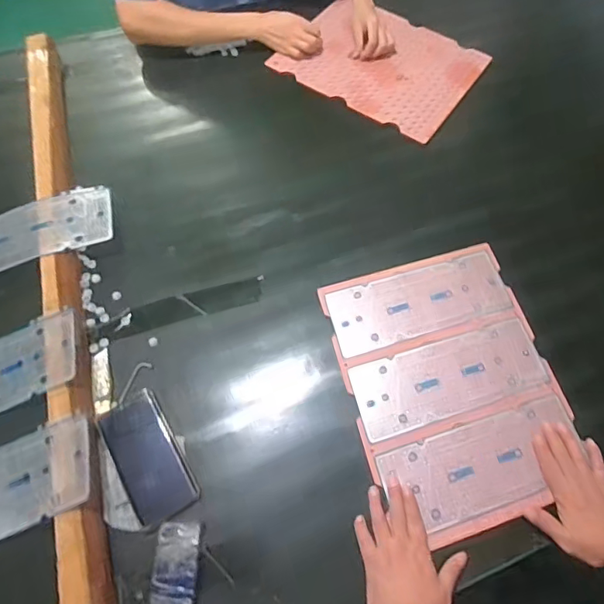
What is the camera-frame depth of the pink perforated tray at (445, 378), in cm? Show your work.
Opposite edges: (418, 261), (496, 526)
True size across the view ≈ 39.2 cm
Size in the image = √((496 - 418)² + (526 - 261)²) = 276 px
Focal length ≈ 480 px
Depth = focal length · true size / size in the image = 480 · 39.2 / 276 = 68.2 cm
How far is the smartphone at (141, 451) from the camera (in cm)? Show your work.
Opposite edges: (107, 411), (165, 521)
True size across the view ≈ 16.4 cm
Size in the image = √((165 - 107)² + (521 - 411)²) = 124 px
Depth = focal length · true size / size in the image = 480 · 16.4 / 124 = 63.5 cm
